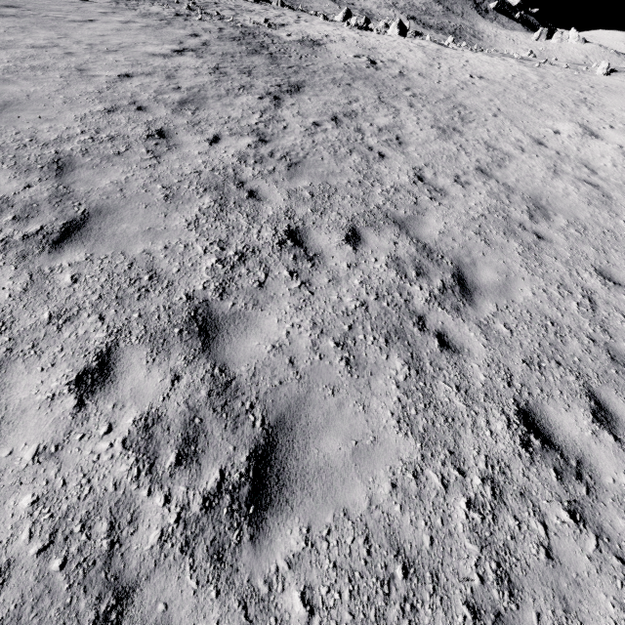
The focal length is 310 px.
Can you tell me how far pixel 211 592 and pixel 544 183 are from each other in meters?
10.6

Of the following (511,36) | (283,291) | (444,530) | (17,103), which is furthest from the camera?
(511,36)

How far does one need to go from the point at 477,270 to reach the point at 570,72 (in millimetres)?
22341

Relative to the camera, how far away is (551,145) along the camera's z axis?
10.3 metres

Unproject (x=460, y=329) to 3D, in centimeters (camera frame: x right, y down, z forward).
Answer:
(209, 24, 441)

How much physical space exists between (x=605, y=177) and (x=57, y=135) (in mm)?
13562

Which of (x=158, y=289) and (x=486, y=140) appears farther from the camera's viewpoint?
(x=486, y=140)

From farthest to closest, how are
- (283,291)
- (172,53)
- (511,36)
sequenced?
(511,36) → (172,53) → (283,291)

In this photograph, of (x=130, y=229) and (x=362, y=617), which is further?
(x=130, y=229)

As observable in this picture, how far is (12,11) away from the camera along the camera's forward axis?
10.8m

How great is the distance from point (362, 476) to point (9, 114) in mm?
8689

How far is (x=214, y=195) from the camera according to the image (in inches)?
216

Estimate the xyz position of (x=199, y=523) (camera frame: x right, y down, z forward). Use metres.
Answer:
(-0.92, 1.72, 2.54)

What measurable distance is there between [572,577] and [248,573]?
283cm

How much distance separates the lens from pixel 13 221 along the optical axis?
4211mm

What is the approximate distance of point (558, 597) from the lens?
2.65 metres

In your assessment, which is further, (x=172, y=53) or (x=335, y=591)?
(x=172, y=53)

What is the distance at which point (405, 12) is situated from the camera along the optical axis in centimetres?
6875

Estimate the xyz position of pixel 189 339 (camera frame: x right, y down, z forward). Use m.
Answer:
(-1.40, 0.31, 3.57)

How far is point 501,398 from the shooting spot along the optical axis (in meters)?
3.80

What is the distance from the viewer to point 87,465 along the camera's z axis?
2.64 meters

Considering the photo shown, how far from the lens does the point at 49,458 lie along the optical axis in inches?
103

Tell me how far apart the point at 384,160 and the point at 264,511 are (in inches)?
308
